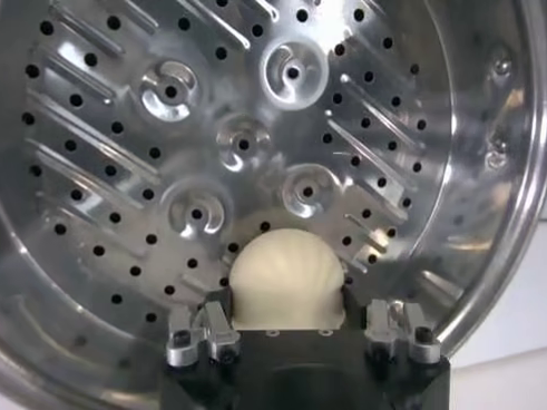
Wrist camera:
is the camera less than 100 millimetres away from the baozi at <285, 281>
No
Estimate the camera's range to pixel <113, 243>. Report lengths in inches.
~8.8 inches
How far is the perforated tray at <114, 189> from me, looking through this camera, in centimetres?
~21.6 centimetres
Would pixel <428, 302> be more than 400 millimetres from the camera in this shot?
No
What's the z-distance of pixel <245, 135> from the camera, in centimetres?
~22.3 centimetres
